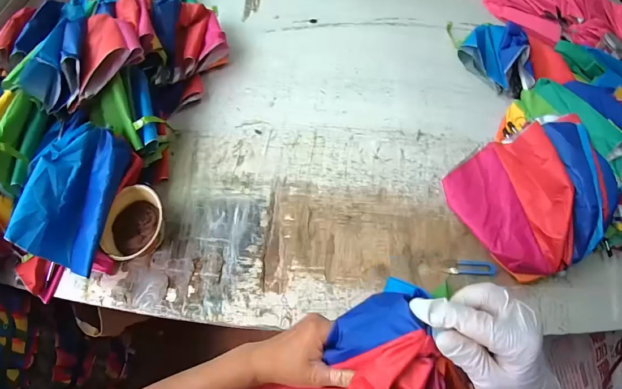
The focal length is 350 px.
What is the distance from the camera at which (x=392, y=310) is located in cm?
24.5

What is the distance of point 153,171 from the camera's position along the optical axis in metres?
0.698

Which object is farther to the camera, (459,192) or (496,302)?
(459,192)

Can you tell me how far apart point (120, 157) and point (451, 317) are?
2.065 ft

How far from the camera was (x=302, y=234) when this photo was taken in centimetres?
63.1

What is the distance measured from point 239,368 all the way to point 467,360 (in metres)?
0.216

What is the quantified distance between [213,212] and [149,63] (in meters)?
0.426

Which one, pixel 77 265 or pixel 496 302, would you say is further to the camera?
pixel 77 265

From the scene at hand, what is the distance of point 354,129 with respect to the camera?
2.362 feet

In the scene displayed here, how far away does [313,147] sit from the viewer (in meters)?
0.704

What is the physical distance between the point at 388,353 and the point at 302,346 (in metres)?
0.099

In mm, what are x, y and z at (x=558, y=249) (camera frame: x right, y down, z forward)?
(469, 85, 530)

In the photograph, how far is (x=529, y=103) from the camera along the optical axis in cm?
66.9

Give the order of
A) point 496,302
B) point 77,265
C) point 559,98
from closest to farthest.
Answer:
point 496,302 < point 77,265 < point 559,98

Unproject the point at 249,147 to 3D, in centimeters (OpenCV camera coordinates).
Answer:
(-12.5, -9.8, 71.0)

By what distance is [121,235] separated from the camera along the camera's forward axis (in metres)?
0.594

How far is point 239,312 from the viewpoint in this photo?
22.40 inches

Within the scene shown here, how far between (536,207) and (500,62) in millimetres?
403

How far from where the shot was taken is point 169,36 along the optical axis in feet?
2.459

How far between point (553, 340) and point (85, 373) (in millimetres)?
1526

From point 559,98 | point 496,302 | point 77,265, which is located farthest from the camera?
point 559,98

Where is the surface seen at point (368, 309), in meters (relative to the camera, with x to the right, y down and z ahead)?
(0.047, 0.092, 0.267)
